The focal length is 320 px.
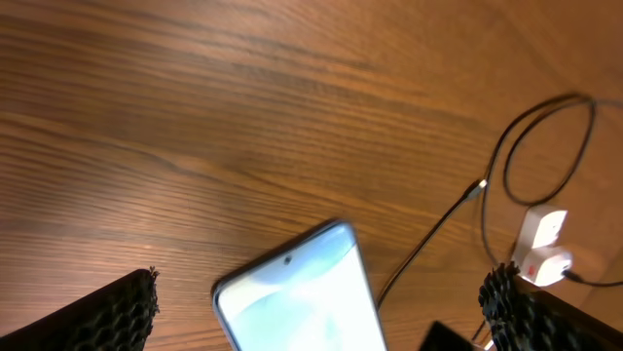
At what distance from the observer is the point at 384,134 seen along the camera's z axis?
31.3cm

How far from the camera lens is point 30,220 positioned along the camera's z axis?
22.0 centimetres

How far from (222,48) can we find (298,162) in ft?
0.37

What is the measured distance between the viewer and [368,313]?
0.40m

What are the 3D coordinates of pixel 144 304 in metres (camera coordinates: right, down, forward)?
(-0.044, 0.034, 0.083)

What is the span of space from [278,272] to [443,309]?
0.30m

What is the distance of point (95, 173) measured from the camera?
225mm

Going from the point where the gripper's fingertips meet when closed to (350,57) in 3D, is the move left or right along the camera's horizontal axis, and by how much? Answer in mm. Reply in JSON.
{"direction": "right", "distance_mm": 34}

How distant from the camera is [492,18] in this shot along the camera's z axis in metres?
0.31

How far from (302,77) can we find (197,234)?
161 mm

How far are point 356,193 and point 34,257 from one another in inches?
10.68

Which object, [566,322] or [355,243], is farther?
[355,243]

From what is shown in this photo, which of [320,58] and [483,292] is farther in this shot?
[320,58]

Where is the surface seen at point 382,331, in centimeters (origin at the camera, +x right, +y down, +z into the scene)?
(9.6, 21.3, 43.6)

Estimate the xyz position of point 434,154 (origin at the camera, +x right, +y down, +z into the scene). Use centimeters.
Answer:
(13.5, -2.5, 35.0)

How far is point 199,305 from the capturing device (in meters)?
0.30

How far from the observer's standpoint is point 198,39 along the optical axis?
0.22m

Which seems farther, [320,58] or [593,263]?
[593,263]

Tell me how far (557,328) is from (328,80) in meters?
0.24

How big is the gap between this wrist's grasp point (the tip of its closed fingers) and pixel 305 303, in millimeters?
278

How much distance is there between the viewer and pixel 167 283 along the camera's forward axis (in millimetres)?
280

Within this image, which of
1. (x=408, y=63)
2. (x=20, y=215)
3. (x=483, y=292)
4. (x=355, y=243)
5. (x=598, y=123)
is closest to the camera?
(x=483, y=292)

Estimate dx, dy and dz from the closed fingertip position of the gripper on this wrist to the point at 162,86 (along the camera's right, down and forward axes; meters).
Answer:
(-0.105, -0.097, 0.127)

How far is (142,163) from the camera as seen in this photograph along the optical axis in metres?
0.23

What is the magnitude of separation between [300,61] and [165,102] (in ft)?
0.35

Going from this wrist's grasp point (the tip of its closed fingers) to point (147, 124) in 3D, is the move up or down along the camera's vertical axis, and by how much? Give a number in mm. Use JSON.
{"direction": "up", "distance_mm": 71}

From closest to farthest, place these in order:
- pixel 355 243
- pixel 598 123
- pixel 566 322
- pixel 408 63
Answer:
pixel 566 322, pixel 408 63, pixel 355 243, pixel 598 123
